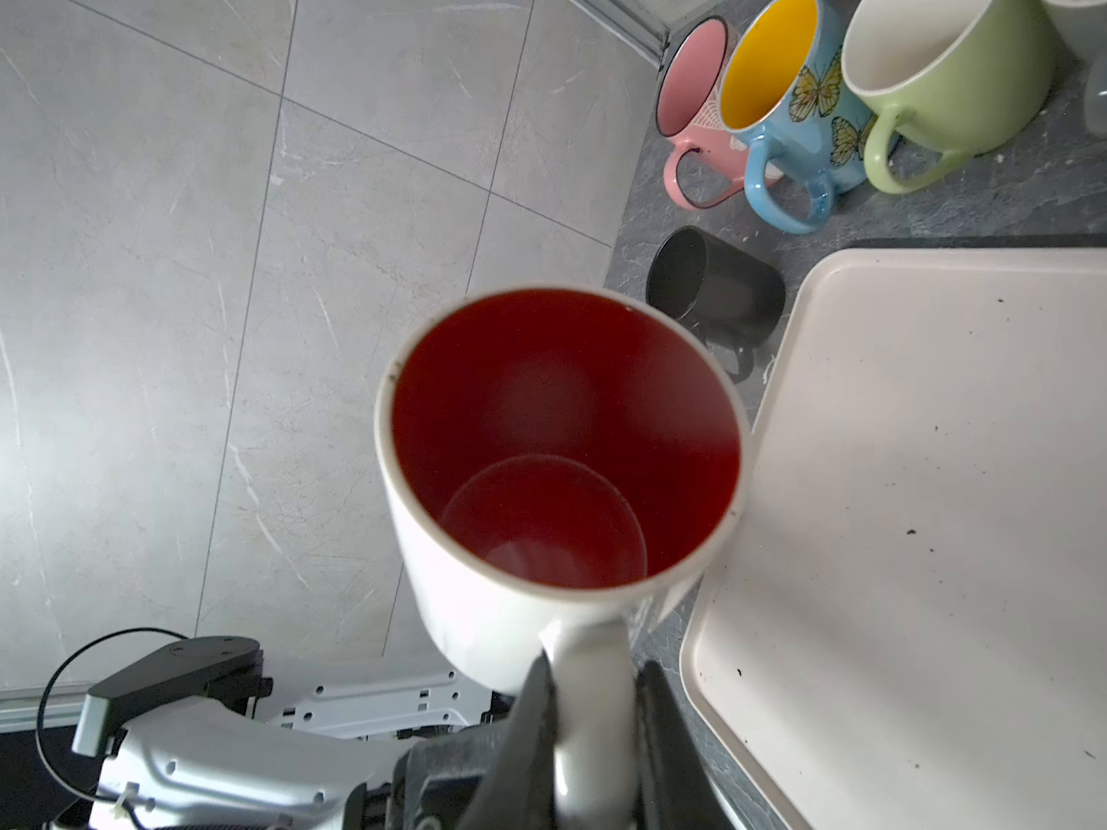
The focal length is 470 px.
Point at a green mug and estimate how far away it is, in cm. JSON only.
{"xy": [950, 64], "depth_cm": 23.4}
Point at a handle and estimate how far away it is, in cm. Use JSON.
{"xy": [895, 116], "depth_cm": 25.9}
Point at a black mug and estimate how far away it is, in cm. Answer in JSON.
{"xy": [710, 286], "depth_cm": 37.0}
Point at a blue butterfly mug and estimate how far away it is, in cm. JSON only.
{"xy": [789, 105], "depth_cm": 30.4}
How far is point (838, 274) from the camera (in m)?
0.371
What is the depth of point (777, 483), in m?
0.388
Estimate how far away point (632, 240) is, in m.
0.651
